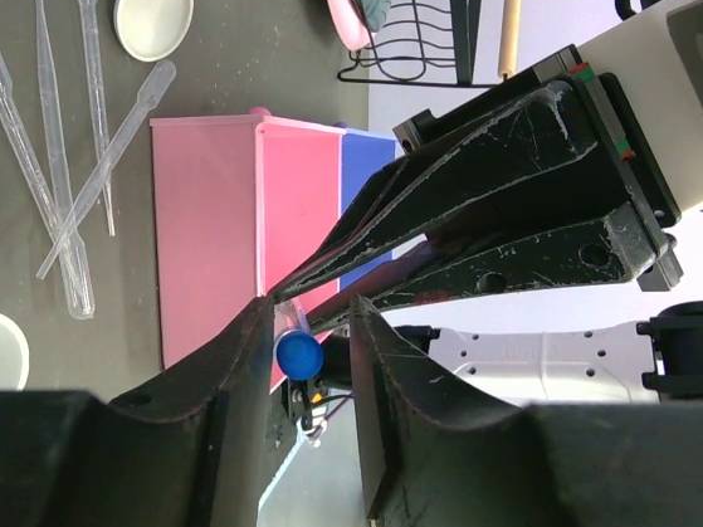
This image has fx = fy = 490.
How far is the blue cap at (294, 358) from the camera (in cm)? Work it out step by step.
True size: about 1.4 cm
Edge pixels: (282, 371), (314, 339)
Apparent size = sqrt((314 - 282)^2 + (371 - 339)^2) = 45 px
Distance = focal length * true size / apparent size = 490 * 1.4 / 45 = 15.2 cm
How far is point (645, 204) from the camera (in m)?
0.140
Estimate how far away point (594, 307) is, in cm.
74.6
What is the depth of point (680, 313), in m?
0.395
